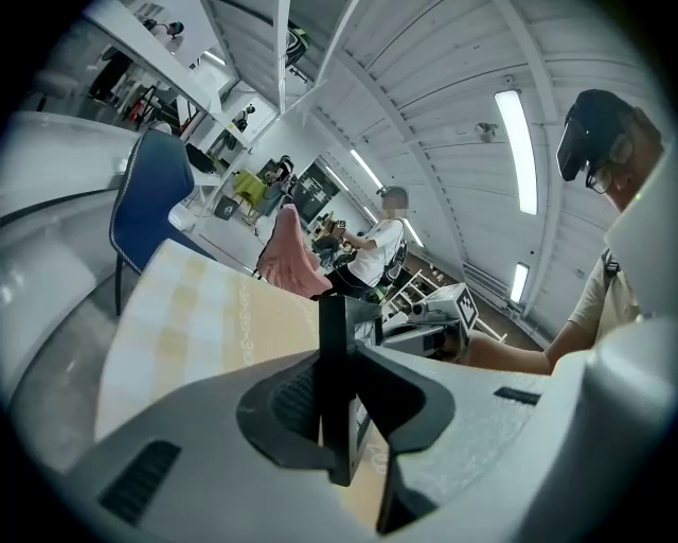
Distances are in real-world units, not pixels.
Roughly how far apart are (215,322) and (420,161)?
308.8 centimetres

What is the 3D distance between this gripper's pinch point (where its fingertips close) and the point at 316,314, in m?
0.31

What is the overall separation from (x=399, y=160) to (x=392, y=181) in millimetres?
957

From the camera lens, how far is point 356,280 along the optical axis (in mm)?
1394

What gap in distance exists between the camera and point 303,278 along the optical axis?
1.29 metres

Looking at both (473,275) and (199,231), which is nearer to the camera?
(199,231)

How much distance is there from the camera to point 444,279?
4213 mm

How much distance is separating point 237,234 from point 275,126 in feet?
13.33

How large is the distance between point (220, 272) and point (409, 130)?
9.755 ft

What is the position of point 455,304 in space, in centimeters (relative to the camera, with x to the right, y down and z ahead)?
(16.6, 5.2, 20.1)

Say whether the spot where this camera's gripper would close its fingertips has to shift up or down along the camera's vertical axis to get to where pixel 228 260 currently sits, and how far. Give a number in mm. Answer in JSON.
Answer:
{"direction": "up", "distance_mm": 148}

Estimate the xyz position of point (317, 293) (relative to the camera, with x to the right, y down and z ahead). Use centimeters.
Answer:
(-20.6, 21.5, 140.4)

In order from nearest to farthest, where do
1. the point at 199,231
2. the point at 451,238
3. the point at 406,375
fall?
the point at 406,375 → the point at 199,231 → the point at 451,238

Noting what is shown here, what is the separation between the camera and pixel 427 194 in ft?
9.96

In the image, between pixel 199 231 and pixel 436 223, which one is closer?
pixel 199 231

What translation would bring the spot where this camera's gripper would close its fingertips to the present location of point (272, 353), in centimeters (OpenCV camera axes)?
(-11.0, 7.5, 10.6)

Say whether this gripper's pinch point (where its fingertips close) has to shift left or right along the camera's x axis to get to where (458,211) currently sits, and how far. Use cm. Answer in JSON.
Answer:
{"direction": "right", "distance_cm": 230.3}

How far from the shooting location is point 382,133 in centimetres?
241.4

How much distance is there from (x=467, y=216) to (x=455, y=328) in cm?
341.2

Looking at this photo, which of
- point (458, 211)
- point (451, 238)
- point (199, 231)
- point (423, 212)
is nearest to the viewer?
point (199, 231)

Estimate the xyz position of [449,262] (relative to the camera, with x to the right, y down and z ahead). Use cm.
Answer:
(321.6, -19.3, 419.8)

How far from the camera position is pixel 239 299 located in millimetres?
241

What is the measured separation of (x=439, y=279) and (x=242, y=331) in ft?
16.62

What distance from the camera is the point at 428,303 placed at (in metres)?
0.25

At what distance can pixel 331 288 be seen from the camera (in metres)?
1.40

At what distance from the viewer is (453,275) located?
406.4cm
